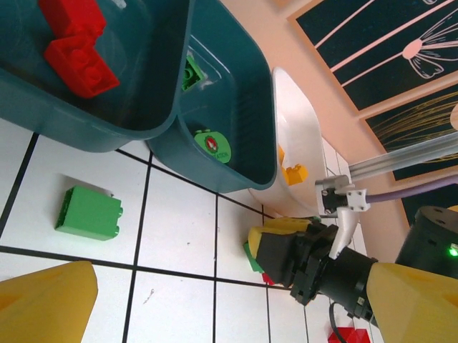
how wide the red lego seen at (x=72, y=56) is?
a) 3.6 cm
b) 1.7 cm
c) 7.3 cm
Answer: a) 3.6 cm
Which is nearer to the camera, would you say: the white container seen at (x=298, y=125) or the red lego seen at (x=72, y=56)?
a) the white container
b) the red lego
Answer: b) the red lego
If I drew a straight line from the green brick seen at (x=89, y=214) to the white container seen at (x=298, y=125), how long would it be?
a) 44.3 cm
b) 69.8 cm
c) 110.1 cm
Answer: a) 44.3 cm
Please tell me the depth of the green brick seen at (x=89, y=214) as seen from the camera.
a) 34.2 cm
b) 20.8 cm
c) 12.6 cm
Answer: b) 20.8 cm
